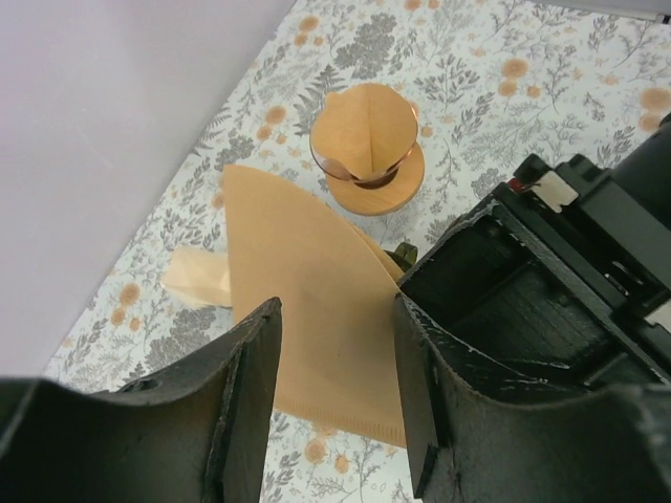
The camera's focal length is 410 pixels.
Query: How far to the side of the end effector does the brown paper coffee filter at [364, 128] lie? A rough figure will do.
Result: Right 3 cm
Query: How far must you still advance to be level with the brown paper coffee filter at [364, 128]? A rough figure will do.
Result: 33 cm
